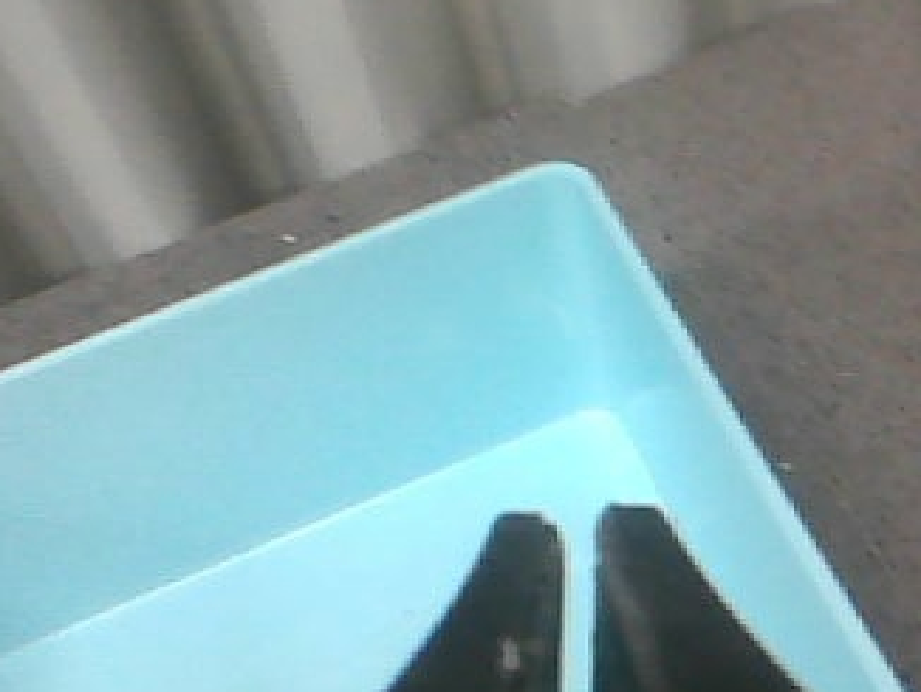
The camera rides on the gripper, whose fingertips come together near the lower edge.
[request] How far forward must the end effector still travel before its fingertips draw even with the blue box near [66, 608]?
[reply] 27.7 cm
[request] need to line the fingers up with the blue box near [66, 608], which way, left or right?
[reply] left
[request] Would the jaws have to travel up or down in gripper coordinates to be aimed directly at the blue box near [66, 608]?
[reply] down
